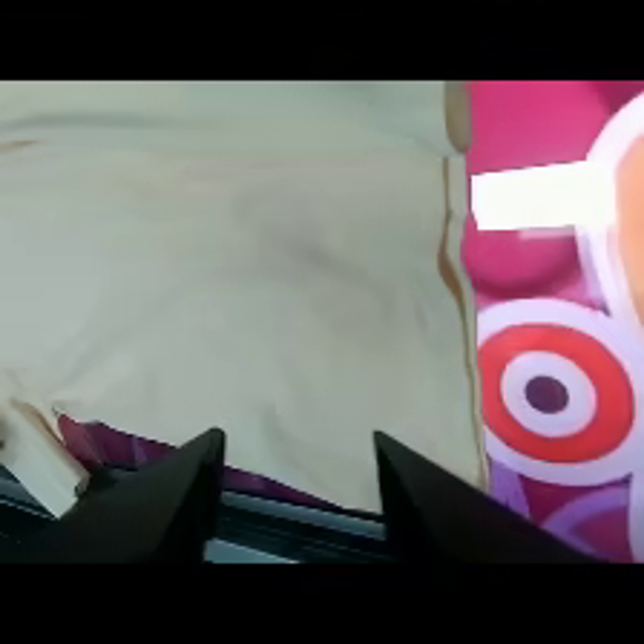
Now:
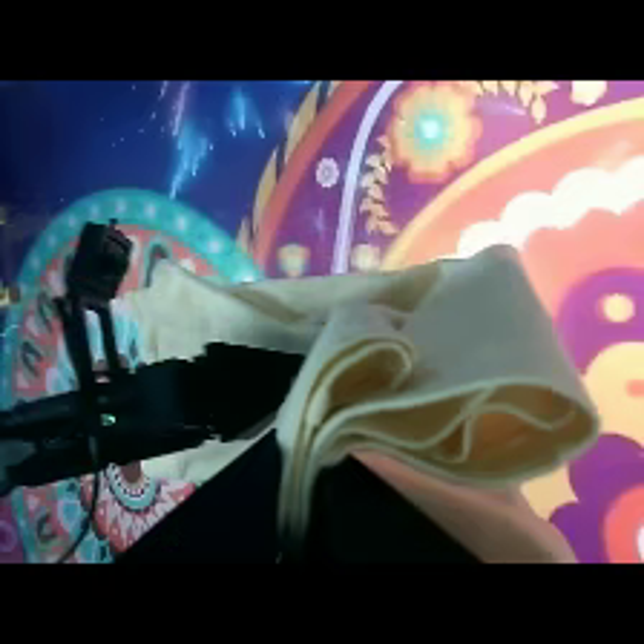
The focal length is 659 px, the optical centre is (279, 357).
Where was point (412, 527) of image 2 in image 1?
on the gripper
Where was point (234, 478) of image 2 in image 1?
on the gripper
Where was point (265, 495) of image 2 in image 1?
on the gripper
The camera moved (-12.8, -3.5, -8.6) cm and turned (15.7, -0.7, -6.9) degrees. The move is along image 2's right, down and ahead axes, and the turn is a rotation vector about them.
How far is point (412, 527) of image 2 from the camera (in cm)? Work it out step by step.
Match in image 1: it moves with the camera, so can't triangulate
Depth by eye ≈ 11.1 cm
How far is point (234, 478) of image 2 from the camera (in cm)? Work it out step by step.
Match in image 1: it moves with the camera, so can't triangulate
Depth by eye ≈ 13.1 cm
